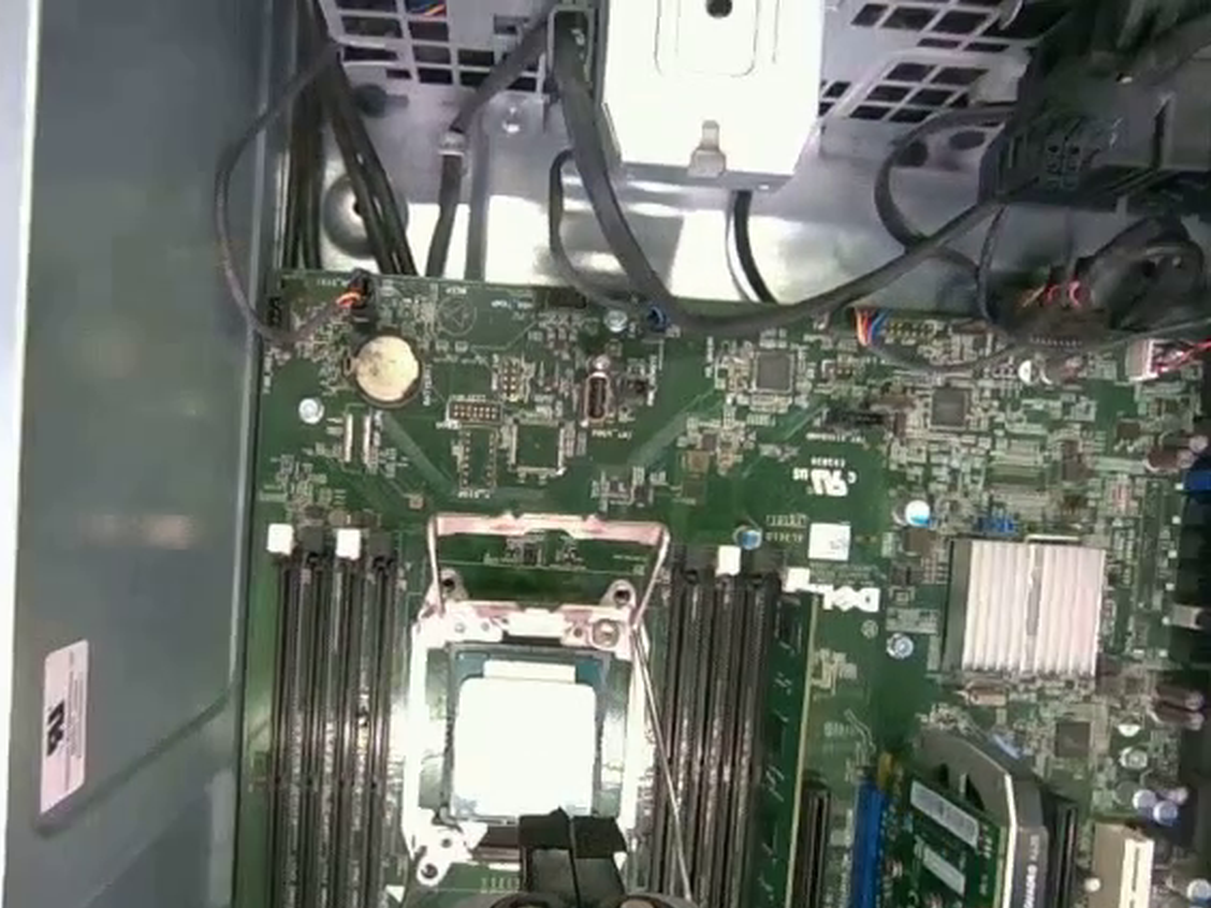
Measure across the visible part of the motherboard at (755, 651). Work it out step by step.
Real span ≈ 31.3 cm
Opposite edges: (247, 610), (1195, 688)
Apparent span = √((1195 - 247)² + (688 - 610)²) = 951 px
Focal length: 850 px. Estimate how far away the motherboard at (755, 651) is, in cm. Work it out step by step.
Distance = focal length · real span / apparent span = 850 · 31.3 / 951 = 28.0 cm
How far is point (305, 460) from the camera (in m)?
0.272
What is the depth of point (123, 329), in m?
0.174
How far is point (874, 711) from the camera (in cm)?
28.1
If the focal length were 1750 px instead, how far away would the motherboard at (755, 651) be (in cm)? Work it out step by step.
Distance = focal length · real span / apparent span = 1750 · 31.3 / 951 = 57.6 cm
